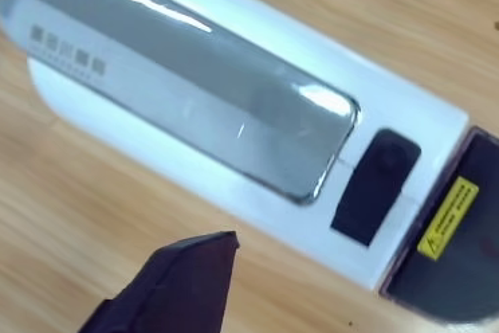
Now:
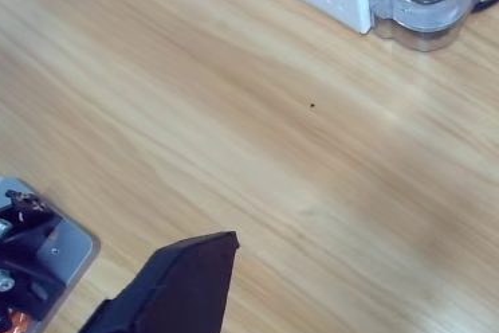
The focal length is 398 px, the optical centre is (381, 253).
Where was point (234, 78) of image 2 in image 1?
[280, 304]
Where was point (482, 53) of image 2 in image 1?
hidden
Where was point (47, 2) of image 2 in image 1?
[95, 232]
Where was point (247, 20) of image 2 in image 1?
[284, 250]
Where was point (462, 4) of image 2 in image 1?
hidden
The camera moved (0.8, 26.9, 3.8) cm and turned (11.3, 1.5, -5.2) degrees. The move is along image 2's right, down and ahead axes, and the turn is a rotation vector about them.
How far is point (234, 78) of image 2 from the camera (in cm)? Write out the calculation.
Same point in image 1: (280, 304)
Lens distortion: small
With the camera's turn undone = (280, 304) rotated by (-11.3, -1.5, 5.2) degrees = (256, 377)
Disparity in y = 377 − 78 = 299 px
Pixels from centre = 377 − 253 = 124 px
Depth = (focal length × move down − pixels from centre × move ahead) ÷ disparity = (398 × 26.9 − 124 × 3.8) ÷ 299 = (10706.2 − 471.2) ÷ 299 = 10235 ÷ 299 = 34.2 cm
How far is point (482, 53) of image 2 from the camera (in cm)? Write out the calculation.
Same point in image 1: hidden, so can't triangulate
Depth by eye ≈ 33.2 cm
